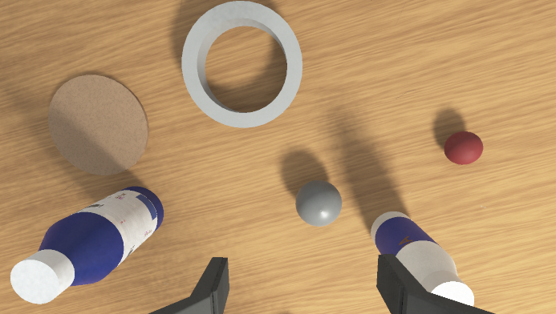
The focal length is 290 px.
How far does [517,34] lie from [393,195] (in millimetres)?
177

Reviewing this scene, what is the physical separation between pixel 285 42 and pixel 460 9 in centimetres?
15.7

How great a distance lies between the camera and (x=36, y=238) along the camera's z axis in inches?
12.17

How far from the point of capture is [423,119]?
0.897 feet

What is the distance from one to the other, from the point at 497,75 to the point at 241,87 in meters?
0.233

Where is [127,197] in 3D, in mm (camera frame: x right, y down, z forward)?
(-135, 37, 264)

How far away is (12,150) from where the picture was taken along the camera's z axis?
0.964 feet

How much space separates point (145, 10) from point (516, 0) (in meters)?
0.323

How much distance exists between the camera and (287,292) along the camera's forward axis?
30.9 centimetres

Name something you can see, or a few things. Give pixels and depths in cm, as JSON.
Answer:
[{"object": "ball", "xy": [318, 203], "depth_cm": 24.8}, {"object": "bottle", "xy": [420, 255], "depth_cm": 21.0}, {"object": "coaster", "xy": [98, 125], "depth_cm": 28.2}]

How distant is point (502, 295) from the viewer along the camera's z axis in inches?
11.81

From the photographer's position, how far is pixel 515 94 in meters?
0.267

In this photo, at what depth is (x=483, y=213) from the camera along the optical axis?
0.286 metres

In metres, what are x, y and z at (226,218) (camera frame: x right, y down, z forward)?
(-0.052, 0.063, 0.297)

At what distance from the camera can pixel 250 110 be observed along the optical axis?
278mm
